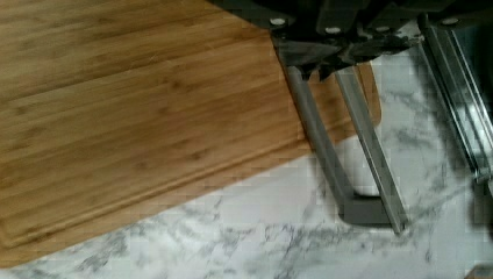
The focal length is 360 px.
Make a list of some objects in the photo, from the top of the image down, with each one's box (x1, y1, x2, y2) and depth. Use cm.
1. wooden cutting board: [0, 0, 353, 267]; 33.7 cm
2. shiny metal tray: [420, 28, 493, 193]; 41.6 cm

